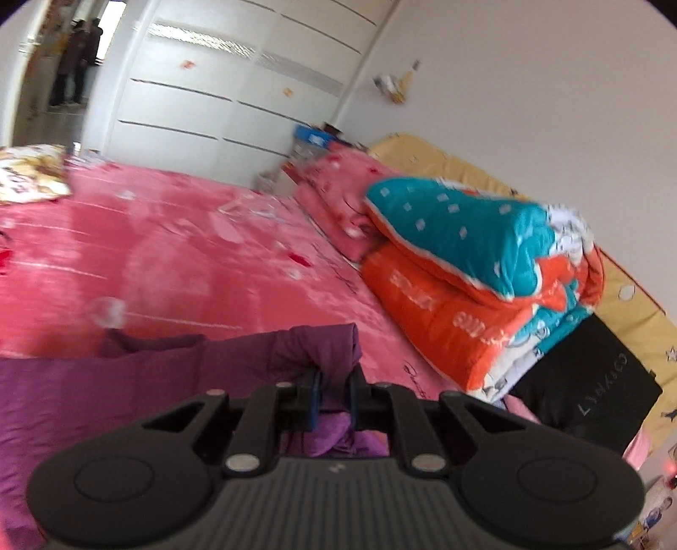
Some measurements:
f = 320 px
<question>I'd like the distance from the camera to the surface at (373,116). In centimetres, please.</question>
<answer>184.4 centimetres</answer>
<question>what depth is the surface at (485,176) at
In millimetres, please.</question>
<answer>1186 millimetres</answer>
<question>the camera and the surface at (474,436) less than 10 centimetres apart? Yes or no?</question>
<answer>yes</answer>
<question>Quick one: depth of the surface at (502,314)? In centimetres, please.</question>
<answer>58.6 centimetres</answer>
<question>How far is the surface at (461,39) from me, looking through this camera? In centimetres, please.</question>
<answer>126.3 centimetres</answer>
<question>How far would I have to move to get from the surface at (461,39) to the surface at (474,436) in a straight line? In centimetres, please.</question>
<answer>206.3 centimetres</answer>
